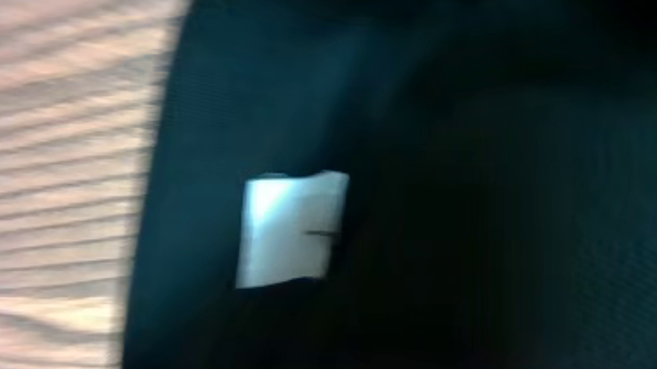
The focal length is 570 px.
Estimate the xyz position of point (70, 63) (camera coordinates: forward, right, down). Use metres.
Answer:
(0.194, -0.086, -0.040)

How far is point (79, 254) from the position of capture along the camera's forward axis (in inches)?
7.65

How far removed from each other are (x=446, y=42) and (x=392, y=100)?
2.3cm

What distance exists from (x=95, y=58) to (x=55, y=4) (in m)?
0.02

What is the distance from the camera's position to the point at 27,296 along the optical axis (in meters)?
0.20

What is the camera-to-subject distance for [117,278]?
0.19 meters

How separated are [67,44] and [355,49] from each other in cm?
9.8

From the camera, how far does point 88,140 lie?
0.634ft

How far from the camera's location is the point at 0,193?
0.649 ft

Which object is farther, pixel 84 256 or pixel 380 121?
pixel 84 256

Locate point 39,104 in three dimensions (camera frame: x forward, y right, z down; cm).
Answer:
(19.5, -9.8, -2.7)

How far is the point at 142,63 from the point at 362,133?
78mm

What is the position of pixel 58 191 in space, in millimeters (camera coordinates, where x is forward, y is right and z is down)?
(195, -92, 3)

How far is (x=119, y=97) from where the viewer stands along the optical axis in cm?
19.2

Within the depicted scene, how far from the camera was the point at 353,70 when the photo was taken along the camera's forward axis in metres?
0.17

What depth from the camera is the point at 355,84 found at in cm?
17.3

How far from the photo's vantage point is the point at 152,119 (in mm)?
190

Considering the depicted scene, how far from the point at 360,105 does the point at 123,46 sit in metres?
0.08
